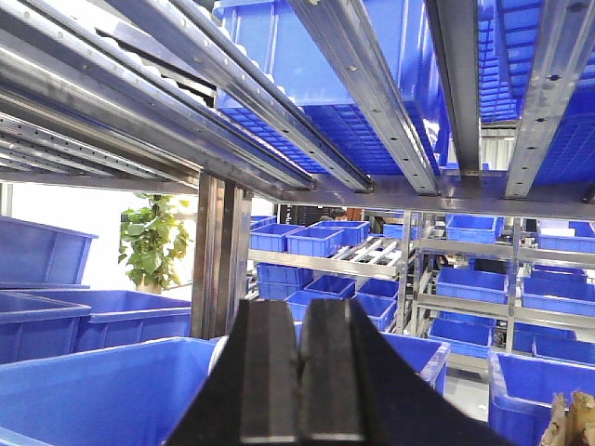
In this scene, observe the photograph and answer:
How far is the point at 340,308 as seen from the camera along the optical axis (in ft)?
0.36

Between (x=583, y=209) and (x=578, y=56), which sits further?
(x=583, y=209)

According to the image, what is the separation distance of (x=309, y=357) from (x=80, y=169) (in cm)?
135.1

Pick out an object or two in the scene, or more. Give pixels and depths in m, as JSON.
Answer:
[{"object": "shelf rails", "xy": [363, 103], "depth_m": 0.503}]

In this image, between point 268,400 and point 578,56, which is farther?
point 578,56

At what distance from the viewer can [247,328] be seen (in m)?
0.10

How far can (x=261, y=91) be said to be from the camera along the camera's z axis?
1.757 ft

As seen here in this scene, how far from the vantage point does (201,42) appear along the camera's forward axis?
422mm

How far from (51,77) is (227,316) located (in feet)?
2.11

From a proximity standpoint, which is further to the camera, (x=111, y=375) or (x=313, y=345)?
(x=111, y=375)

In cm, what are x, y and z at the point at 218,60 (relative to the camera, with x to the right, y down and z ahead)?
(-7.6, -14.5, 45.2)

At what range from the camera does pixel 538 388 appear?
91.7cm

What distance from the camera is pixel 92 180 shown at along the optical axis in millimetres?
1338

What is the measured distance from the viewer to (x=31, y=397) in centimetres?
49.8

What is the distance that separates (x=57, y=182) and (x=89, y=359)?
3.237 ft

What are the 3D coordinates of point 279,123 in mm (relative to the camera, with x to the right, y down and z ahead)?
(-23, -115, 620)

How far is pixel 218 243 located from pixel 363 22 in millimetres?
721

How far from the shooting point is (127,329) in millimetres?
923
